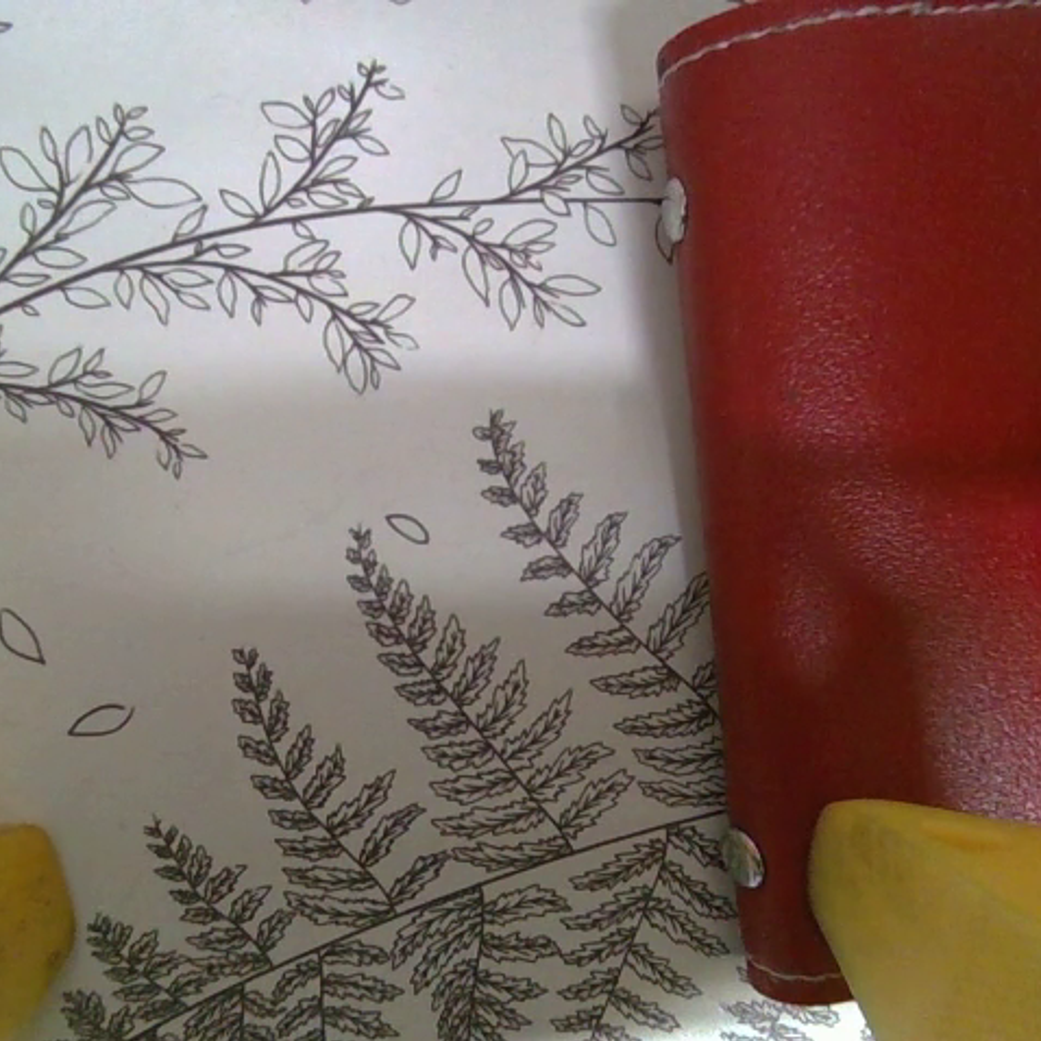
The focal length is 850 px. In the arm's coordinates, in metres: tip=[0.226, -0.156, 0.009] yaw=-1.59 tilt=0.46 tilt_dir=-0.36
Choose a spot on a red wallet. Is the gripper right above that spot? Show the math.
Red wallet: pixel (902, 173)
Where the gripper would land: (450, 824)
Gap right in the image: about 0.043 m
Gap up in the image: about 0.068 m
Image right, in the arm's axes = (cos(yaw), sin(yaw)) = (cos(-1.59), sin(-1.59)) = (-0.019, -1.000)
Image up, in the arm's axes = (-sin(yaw), cos(yaw)) = (1.000, -0.019)
Move = gap right * image right + gap up * image up = 0.043 * (-0.019, -1.000) + 0.068 * (1.000, -0.019) = (0.067, -0.044) m
New position = tip + move = (0.226, -0.156) + (0.067, -0.044) = (0.293, -0.200) m
Distance to move = sqrt(0.067^2 + (-0.044)^2) = 0.080 m
Lined up (within 0.02 m)? 0.080 >= 0.02, so no
